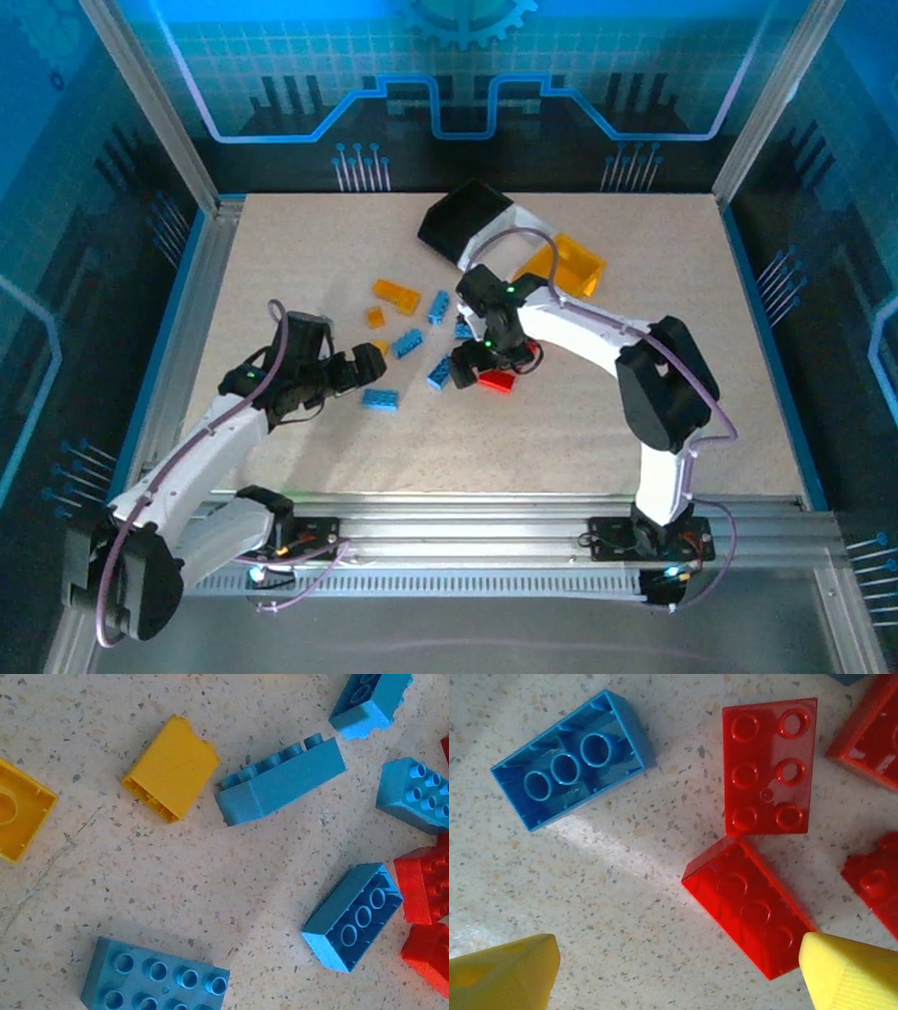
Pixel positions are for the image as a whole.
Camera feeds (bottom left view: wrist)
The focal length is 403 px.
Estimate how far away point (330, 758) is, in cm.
20.8
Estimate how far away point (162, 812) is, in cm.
19.6
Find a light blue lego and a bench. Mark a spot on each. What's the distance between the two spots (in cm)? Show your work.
Light blue lego: at (157, 986), depth ≈ 18.2 cm
Bench: at (23, 912), depth ≈ 17.2 cm
Difference across the image ≈ 6.6 cm
Depth difference = 18.2 - 17.2 = 1.0 cm
Total distance = sqrt(difference across the image^2 + depth difference^2) = sqrt(6.6^2 + 1.0^2) = 6.7 cm
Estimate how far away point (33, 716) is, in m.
0.172
